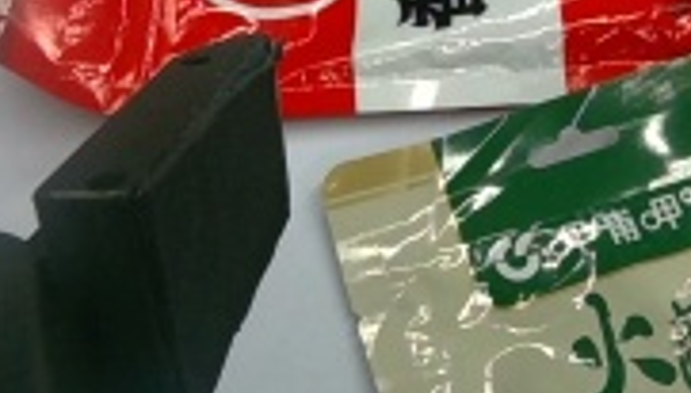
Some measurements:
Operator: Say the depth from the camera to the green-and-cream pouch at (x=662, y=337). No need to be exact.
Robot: 0.19 metres
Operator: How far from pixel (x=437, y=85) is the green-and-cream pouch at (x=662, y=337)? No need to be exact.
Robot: 0.09 metres
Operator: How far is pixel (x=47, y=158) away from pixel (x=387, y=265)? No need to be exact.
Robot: 0.09 metres
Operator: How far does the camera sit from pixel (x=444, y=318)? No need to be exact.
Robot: 0.20 metres
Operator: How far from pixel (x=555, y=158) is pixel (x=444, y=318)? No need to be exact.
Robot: 0.05 metres
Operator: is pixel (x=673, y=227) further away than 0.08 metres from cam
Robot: yes
